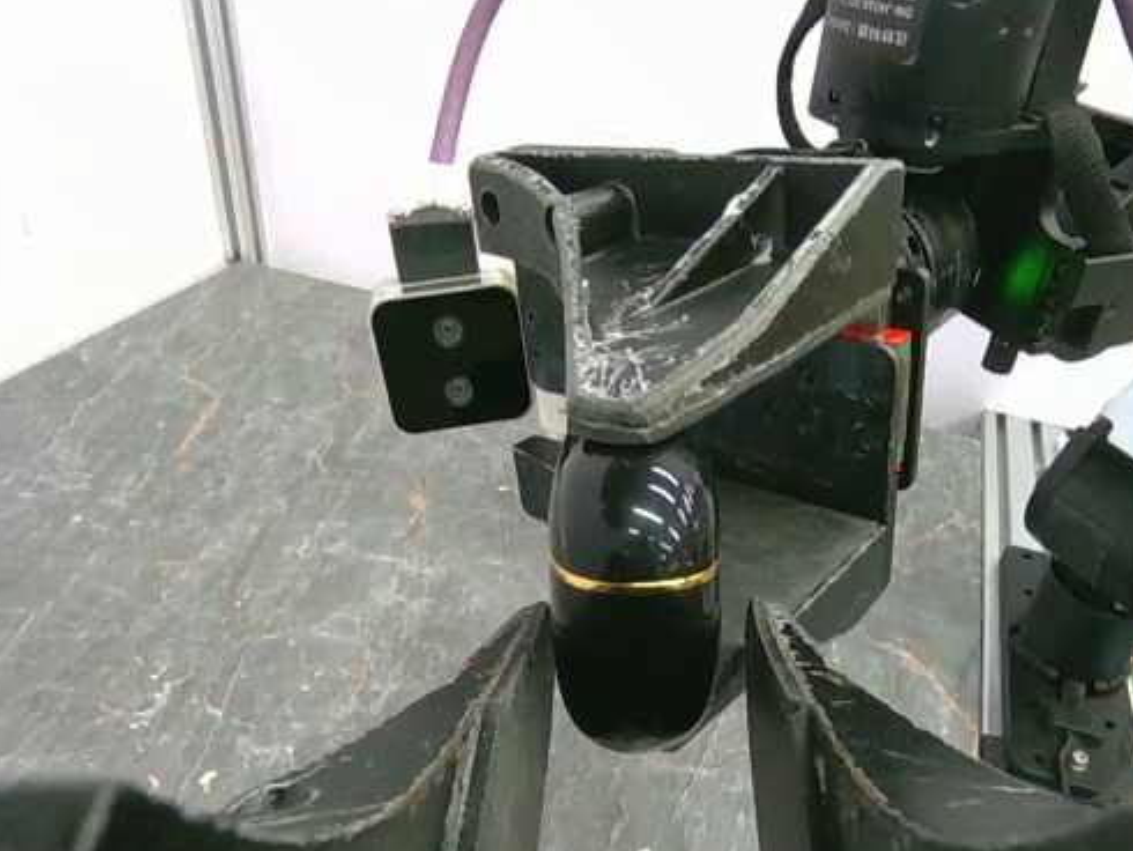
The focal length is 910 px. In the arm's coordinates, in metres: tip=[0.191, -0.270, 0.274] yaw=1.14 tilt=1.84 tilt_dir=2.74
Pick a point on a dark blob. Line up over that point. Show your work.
Dark blob: pixel (634, 519)
Spot straight below the gripper: (650, 625)
Error right in the picture ≈ -0.004 m
Error up in the picture ≈ -0.018 m (as if seen from straight overhead; perspective puts the point's pixel above the landing spot)
Picture right, in the arm's axes = (cos(yaw), sin(yaw)) = (cos(1.14), sin(1.14)) = (0.418, 0.909)
Picture up, in the arm's axes = (-sin(yaw), cos(yaw)) = (-0.909, 0.418)
Move = error right × picture right + error up × picture up = -0.004 × (0.418, 0.909) + (-0.018) × (-0.909, 0.418) = (0.015, -0.011) m
Goal = tip + move = (0.191, -0.270) + (0.015, -0.011) = (0.206, -0.281) m
Length of the move = √(0.015² + (-0.011)²) = 0.019 m
Lined up before moving (within 0.02 m)? 0.019 < 0.02, so yes
